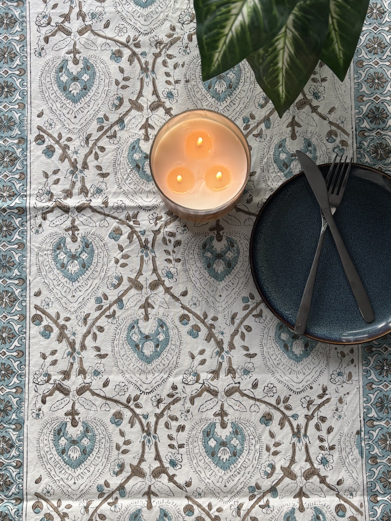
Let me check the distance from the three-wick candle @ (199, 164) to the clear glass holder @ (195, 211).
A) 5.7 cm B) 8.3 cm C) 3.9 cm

A

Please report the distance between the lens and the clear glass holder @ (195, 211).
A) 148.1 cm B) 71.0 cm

B

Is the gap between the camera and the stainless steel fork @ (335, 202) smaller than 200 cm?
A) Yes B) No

A

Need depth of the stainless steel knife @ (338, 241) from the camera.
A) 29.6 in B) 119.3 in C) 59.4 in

A

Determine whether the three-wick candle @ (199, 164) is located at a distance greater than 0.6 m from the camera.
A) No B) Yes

B

